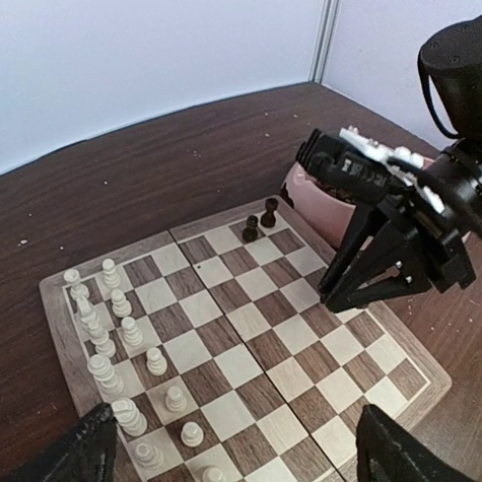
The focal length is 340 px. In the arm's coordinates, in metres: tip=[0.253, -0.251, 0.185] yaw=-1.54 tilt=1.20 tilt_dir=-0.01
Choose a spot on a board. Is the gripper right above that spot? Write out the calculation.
Board: at (278, 374)
Spot straight below the gripper: (218, 476)
Gap right in the picture ≈ 0.046 m
Gap up in the picture ≈ 0.081 m
Picture right, in the arm's axes = (cos(yaw), sin(yaw)) = (cos(-1.54), sin(-1.54)) = (0.031, -1.000)
Picture up, in the arm's axes = (-sin(yaw), cos(yaw)) = (1.000, 0.031)
Move = gap right · picture right + gap up · picture up = 0.046 · (0.031, -1.000) + 0.081 · (1.000, 0.031) = (0.082, -0.043) m
Goal = tip + move = (0.253, -0.251) + (0.082, -0.043) = (0.335, -0.294) m
Distance to move = √(0.082² + (-0.043)²) = 0.093 m
Lined up (within 0.02 m)? 0.093 ≥ 0.02, so no
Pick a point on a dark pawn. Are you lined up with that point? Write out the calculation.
Dark pawn: at (251, 232)
Spot straight below the gripper: (218, 476)
Gap right in the picture ≈ 0.025 m
Gap up in the picture ≈ 0.226 m
Picture right, in the arm's axes = (cos(yaw), sin(yaw)) = (cos(-1.54), sin(-1.54)) = (0.031, -1.000)
Picture up, in the arm's axes = (-sin(yaw), cos(yaw)) = (1.000, 0.031)
Move = gap right · picture right + gap up · picture up = 0.025 · (0.031, -1.000) + 0.226 · (1.000, 0.031) = (0.227, -0.018) m
Goal = tip + move = (0.253, -0.251) + (0.227, -0.018) = (0.480, -0.269) m
Distance to move = √(0.227² + (-0.018)²) = 0.228 m
Lined up (within 0.02 m)? 0.228 ≥ 0.02, so no
